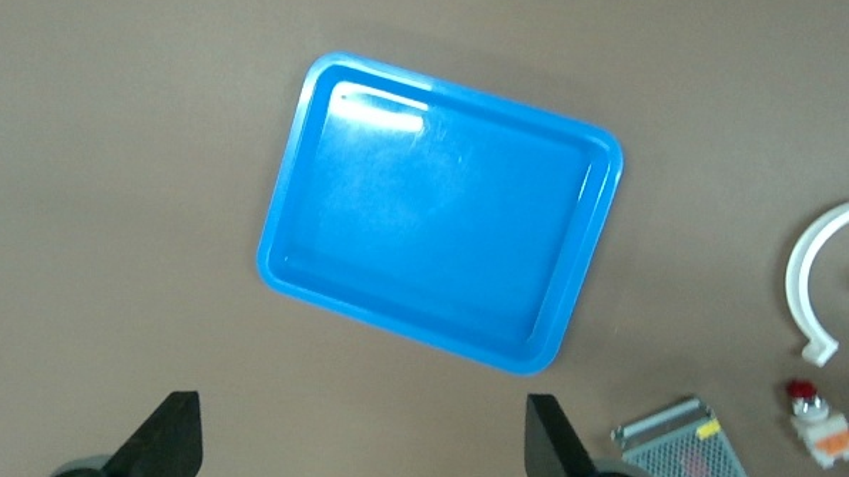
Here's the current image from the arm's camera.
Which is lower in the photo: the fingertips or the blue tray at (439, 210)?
the fingertips
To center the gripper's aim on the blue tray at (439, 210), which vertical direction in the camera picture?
up
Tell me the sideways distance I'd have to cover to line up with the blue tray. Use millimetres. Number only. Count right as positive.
54
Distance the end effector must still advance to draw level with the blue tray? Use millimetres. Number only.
438
